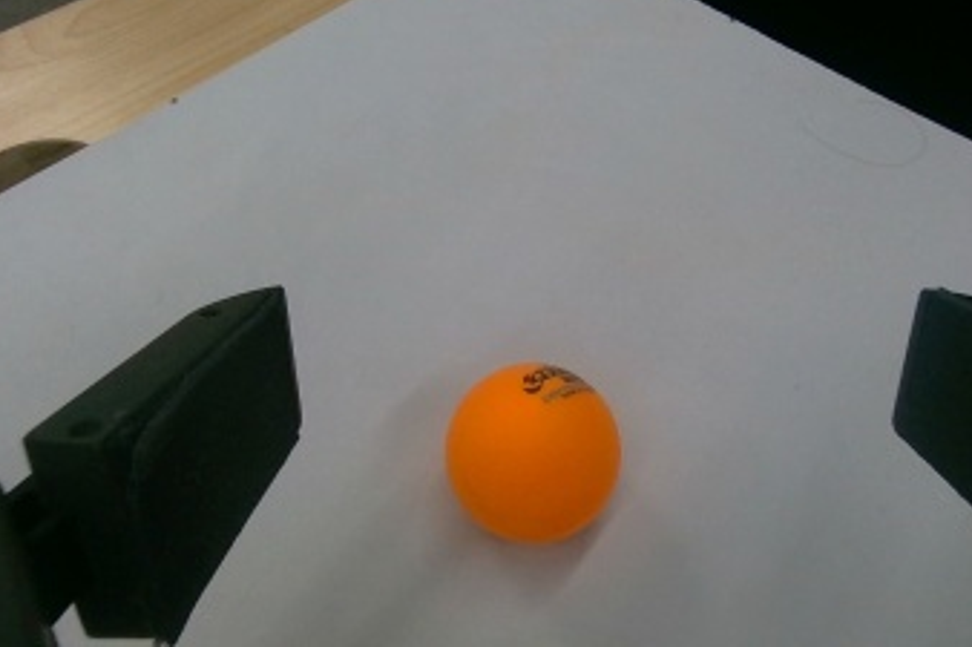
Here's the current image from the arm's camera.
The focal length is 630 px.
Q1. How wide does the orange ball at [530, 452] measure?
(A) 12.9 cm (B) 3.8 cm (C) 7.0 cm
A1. B

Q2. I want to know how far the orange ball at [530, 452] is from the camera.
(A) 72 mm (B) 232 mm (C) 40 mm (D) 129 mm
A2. D

